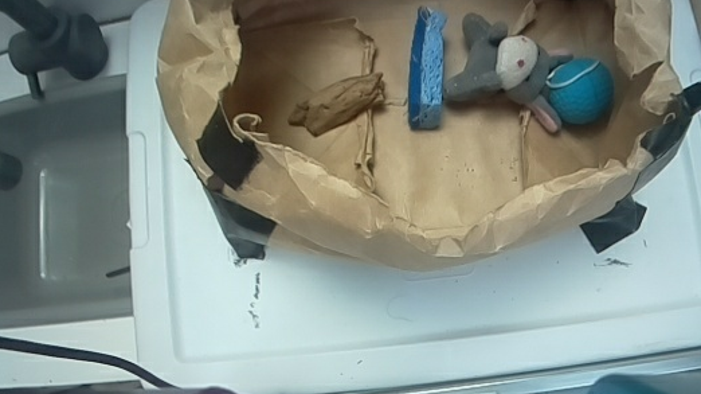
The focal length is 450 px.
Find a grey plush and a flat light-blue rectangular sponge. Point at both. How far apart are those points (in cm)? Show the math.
Grey plush: at (500, 66), depth ≈ 26.7 cm
Flat light-blue rectangular sponge: at (427, 50), depth ≈ 28.0 cm
Difference in the image plane ≈ 4.6 cm
Depth difference = 28.0 - 26.7 = 1.3 cm
Distance = sqrt(difference in the image plane^2 + depth difference^2) = sqrt(4.6^2 + 1.3^2) = 4.8 cm
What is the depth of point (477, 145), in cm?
29.9
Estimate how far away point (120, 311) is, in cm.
30.7
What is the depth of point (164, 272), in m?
0.301
